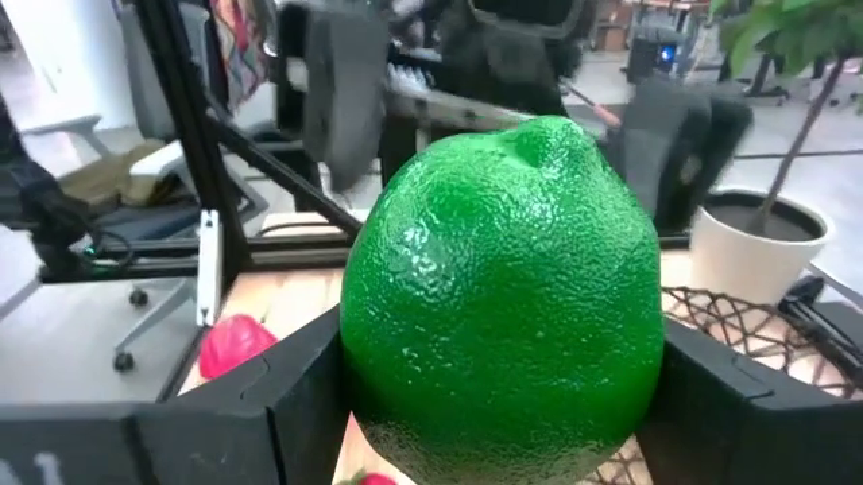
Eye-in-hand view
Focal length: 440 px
The green fruit is at a depth of 2.8 inches.
In my own camera frame, to point at the green fruit I have to go up.
